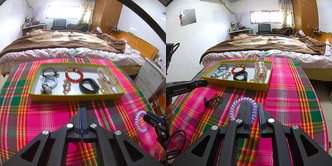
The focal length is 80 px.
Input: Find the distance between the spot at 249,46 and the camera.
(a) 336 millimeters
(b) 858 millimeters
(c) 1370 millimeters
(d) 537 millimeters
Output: (b)
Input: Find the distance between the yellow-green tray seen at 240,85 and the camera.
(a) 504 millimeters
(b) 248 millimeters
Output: (b)
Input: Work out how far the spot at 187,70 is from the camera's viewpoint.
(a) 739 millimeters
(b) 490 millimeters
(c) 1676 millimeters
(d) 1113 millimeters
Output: (d)
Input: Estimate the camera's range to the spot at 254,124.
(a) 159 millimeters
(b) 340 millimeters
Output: (a)
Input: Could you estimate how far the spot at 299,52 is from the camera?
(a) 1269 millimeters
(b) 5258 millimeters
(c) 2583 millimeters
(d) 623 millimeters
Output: (d)
